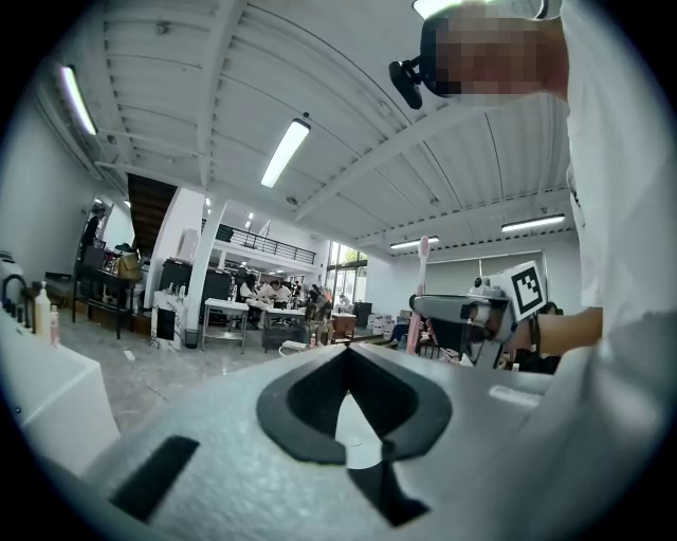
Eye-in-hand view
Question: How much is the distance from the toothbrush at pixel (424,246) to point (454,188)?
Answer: The distance of the toothbrush at pixel (424,246) from point (454,188) is about 8.5 feet.

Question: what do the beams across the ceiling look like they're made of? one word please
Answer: metal

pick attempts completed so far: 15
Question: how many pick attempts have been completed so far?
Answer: 15 pick attempts have been completed so far.

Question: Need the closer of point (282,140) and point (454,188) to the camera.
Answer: Out of point (282,140) and point (454,188), closest to the camera is point (282,140).

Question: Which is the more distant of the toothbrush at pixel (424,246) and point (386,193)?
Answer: Of the toothbrush at pixel (424,246) and point (386,193), the one farther from the camera is point (386,193).

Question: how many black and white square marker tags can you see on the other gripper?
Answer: just one

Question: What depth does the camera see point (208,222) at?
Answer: Point (208,222) has a depth from the camera of 7.5 feet.

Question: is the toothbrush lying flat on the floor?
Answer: no, it's being held upright above the table.

